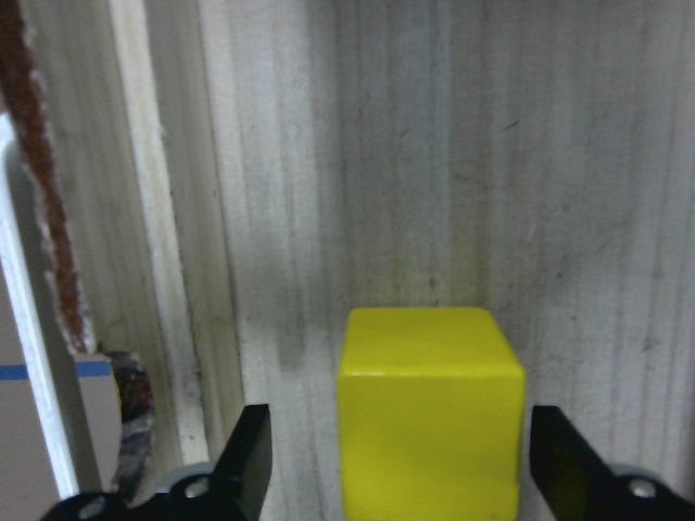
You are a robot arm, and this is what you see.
which one closer to camera, the spot at (672, 337) or the spot at (130, 164)?
The spot at (130, 164).
Tell me the distance between the spot at (672, 337) and the spot at (479, 504).
About 3.9 inches.
If I'm looking through this camera, how far away is the spot at (48, 62)?
About 5.0 inches.
What depth does the camera see the spot at (479, 504) at?
About 5.5 inches.
Depth to the spot at (468, 37), please.
About 6.2 inches.
Camera-to-spot at (533, 448) range?
About 5.4 inches.
